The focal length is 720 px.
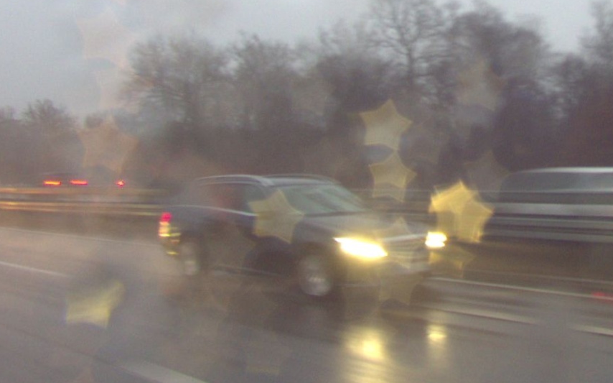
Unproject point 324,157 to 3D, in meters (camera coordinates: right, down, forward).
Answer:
(1.60, -2.73, 58.83)

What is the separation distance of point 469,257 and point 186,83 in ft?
207

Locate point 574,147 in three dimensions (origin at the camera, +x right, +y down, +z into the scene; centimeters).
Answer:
(1343, -211, 3431)

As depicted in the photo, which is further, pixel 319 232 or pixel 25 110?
pixel 319 232

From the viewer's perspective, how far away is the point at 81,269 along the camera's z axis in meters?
12.9

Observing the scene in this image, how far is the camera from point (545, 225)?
10.5 metres

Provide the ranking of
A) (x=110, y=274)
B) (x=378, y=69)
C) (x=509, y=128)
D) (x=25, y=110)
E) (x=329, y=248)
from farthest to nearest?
(x=378, y=69), (x=509, y=128), (x=110, y=274), (x=329, y=248), (x=25, y=110)

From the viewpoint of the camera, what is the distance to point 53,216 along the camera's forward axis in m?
28.1

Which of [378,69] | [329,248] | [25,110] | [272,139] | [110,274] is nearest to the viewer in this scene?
[25,110]

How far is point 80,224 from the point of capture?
22596mm

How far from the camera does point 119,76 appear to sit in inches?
2830

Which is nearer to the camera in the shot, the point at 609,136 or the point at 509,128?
the point at 609,136

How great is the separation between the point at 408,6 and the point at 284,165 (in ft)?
183

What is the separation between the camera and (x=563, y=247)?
35.4 feet

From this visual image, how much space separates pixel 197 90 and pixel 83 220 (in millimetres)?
46952

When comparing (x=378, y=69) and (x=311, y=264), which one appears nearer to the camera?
(x=311, y=264)

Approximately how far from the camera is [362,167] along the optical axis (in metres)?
54.9

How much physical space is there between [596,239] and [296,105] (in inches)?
1834

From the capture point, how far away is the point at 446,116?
4875 cm

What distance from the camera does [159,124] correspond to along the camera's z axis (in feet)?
242

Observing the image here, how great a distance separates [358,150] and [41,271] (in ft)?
141

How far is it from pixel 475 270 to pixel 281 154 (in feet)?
166

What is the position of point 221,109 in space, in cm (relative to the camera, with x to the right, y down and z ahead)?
(-797, -772, 7173)
